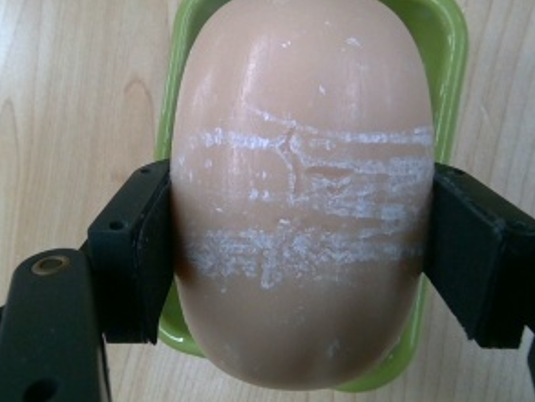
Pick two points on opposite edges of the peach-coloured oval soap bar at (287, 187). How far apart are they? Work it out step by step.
Real span ≈ 5.0 cm
Endpoints: (174, 187), (430, 187)
Span in pixels = 430 - 174 = 256 px
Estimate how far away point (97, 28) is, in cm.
17.3
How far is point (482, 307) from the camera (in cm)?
6.9
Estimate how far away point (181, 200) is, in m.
0.078
